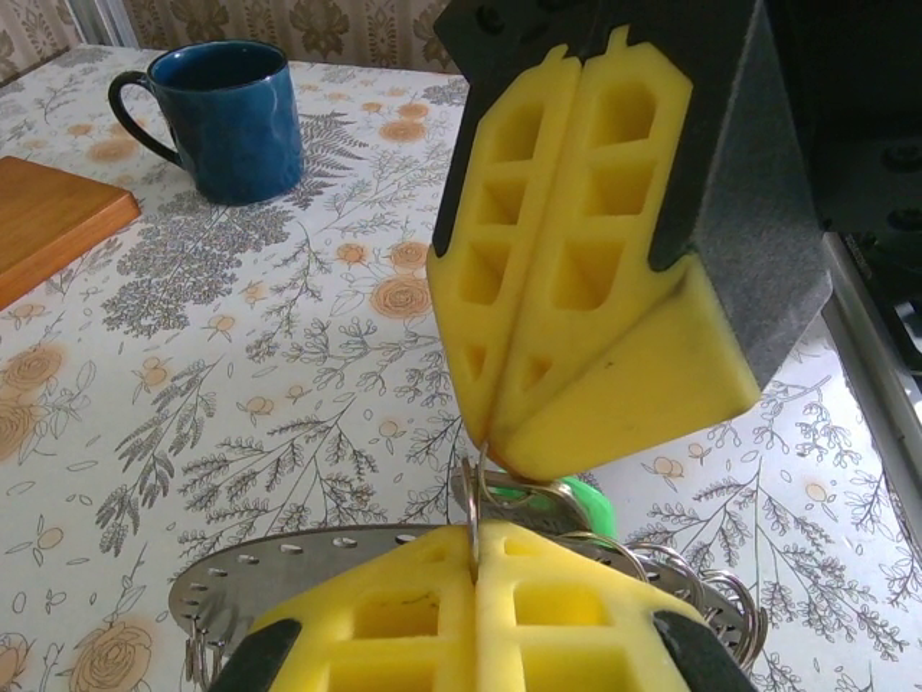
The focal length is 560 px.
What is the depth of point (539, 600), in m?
0.073
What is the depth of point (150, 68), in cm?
36.3
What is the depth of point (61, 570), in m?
0.225
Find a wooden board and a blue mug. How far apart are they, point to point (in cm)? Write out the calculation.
Wooden board: pixel (55, 212), depth ≈ 36.4 cm
Blue mug: pixel (222, 92), depth ≈ 33.9 cm
Gap across the image ≈ 13.8 cm
Depth gap = 36.4 − 33.9 = 2.5 cm
Straight-line distance = √(gap across the image² + depth gap²) = √(13.8² + 2.5²) = 14.0 cm
